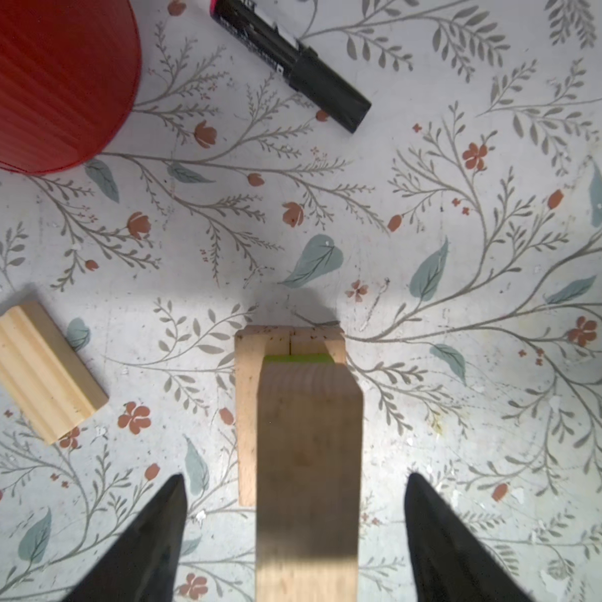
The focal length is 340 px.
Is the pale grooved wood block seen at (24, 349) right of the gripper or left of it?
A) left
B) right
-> A)
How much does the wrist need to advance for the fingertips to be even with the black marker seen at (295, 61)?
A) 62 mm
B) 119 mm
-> B)
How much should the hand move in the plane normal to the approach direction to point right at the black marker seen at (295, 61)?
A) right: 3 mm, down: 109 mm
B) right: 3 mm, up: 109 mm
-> B)
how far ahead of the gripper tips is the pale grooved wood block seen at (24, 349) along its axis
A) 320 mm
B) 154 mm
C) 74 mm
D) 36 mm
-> C)
